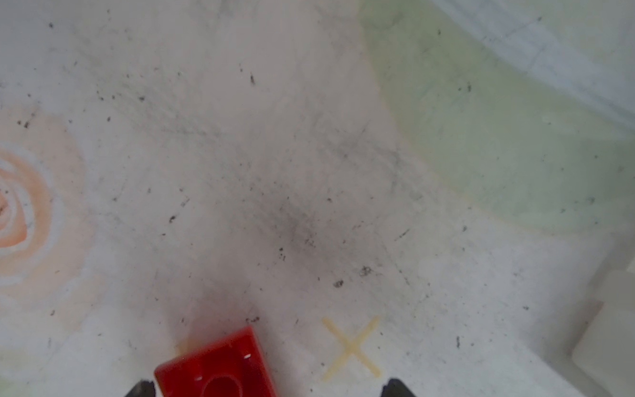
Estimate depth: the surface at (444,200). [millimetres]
139 mm
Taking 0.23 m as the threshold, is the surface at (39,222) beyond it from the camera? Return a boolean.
False
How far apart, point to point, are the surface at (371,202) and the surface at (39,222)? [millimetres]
120 mm
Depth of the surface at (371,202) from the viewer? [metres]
0.130 m
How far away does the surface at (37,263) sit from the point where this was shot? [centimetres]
9.8 cm
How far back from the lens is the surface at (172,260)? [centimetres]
11.0 cm
